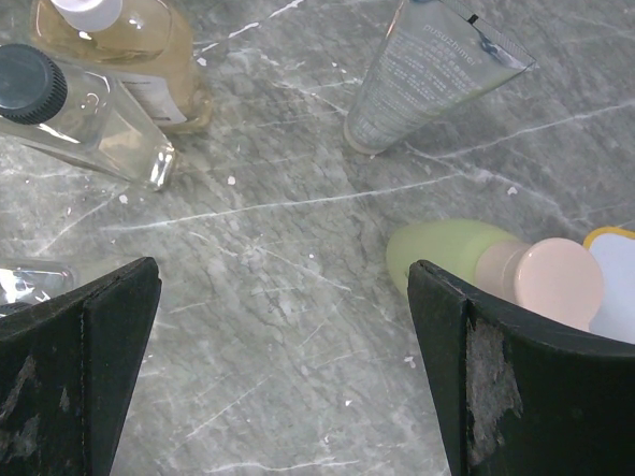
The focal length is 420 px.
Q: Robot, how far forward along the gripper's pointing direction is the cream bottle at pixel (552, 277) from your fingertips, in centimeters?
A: 2.7 centimeters ahead.
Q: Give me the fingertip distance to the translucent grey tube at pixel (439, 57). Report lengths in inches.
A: About 6.1 inches from the translucent grey tube at pixel (439, 57).
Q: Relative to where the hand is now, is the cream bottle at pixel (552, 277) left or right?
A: Going by the photo, right.
